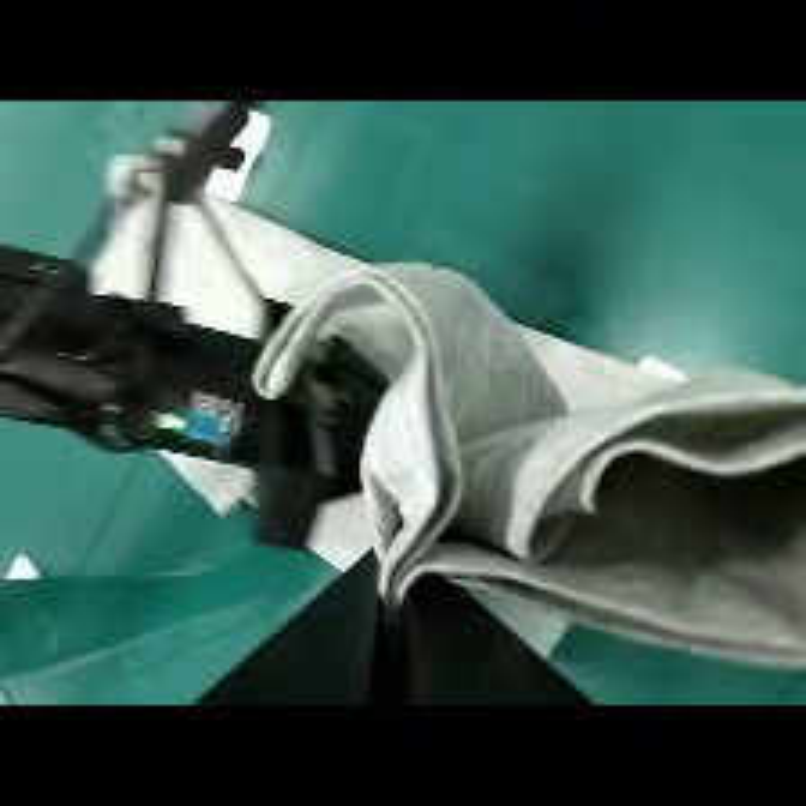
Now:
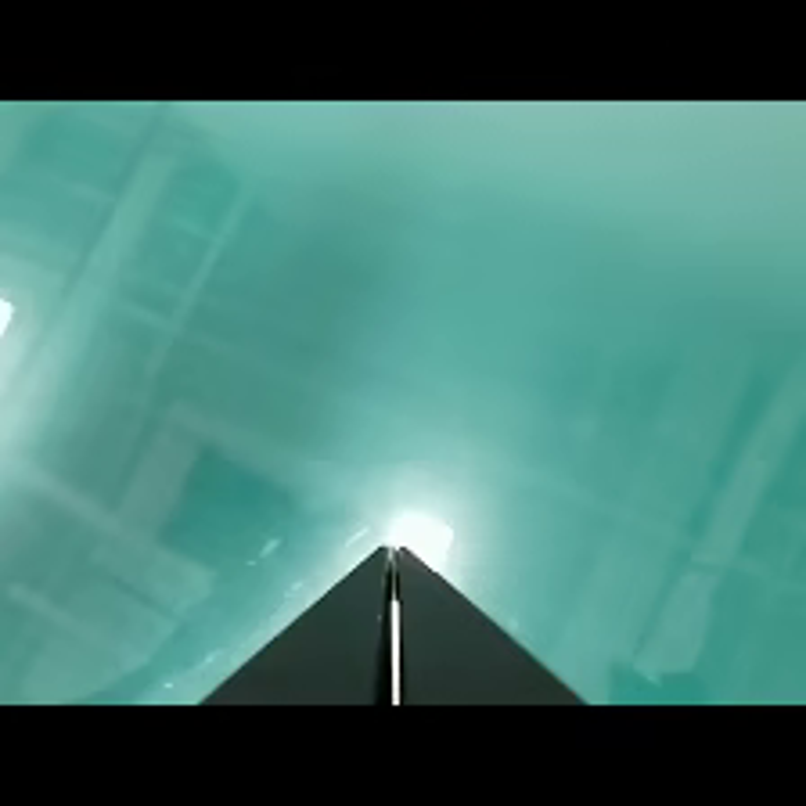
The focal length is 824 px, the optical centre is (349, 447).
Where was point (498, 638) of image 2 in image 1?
on the gripper
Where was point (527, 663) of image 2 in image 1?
on the gripper
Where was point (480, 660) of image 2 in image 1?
on the gripper
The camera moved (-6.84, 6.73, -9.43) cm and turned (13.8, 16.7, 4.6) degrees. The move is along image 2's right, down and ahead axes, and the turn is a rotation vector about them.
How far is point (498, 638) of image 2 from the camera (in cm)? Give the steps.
Match in image 1: it moves with the camera, so can't triangulate
Estimated depth ≈ 12.7 cm
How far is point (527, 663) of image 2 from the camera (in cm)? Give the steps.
Match in image 1: it moves with the camera, so can't triangulate
Estimated depth ≈ 11.9 cm
